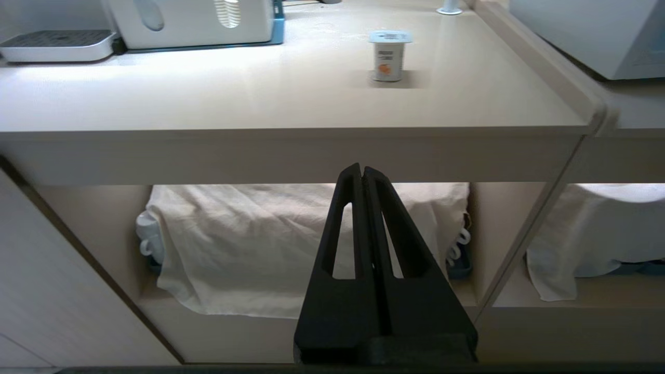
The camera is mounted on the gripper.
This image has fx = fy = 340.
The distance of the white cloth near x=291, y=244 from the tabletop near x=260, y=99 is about three hundred seventy-seven millimetres.
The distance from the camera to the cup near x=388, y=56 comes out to five hundred one millimetres.
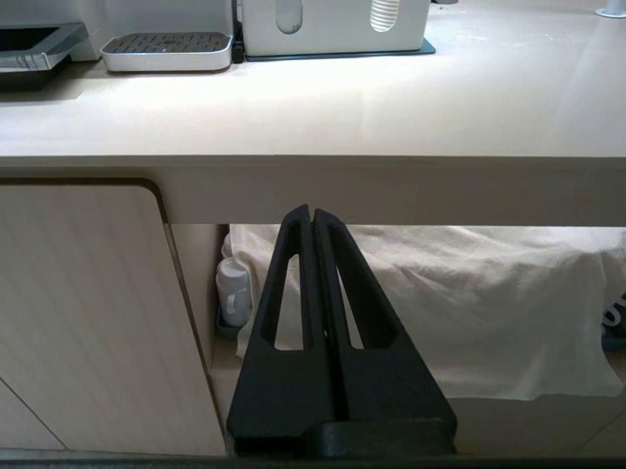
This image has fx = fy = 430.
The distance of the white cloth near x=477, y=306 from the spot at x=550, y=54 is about four hundred twenty-five millimetres.
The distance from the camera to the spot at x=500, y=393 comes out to eight hundred fourteen millimetres.
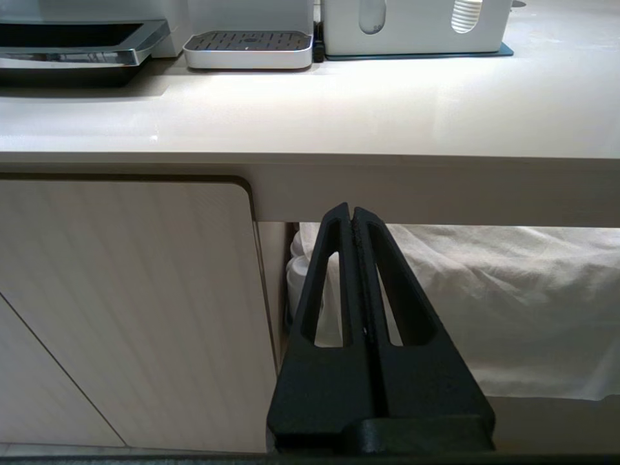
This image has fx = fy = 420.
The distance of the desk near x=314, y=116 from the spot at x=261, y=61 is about one hundred sixty-four millimetres.
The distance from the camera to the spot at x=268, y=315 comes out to six hundred fifty-six millimetres.
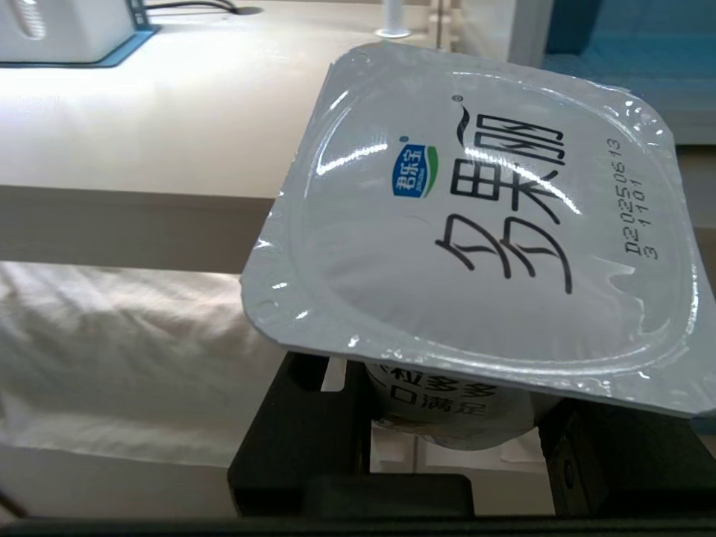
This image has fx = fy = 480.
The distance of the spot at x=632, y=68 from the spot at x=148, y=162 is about five hundred seventeen millimetres.
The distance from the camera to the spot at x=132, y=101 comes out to six hundred nine millimetres.
